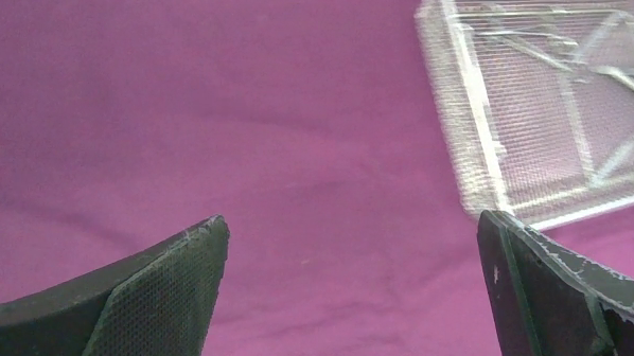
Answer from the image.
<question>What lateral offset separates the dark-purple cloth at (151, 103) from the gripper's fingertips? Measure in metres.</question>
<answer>Just about 0.17 m to the left.</answer>
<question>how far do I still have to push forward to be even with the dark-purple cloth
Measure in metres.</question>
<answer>The dark-purple cloth: 0.18 m.</answer>
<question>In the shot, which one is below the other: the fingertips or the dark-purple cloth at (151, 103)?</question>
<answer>The fingertips appear below the dark-purple cloth at (151, 103) in the shot.</answer>
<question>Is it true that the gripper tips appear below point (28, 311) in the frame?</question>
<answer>No.</answer>
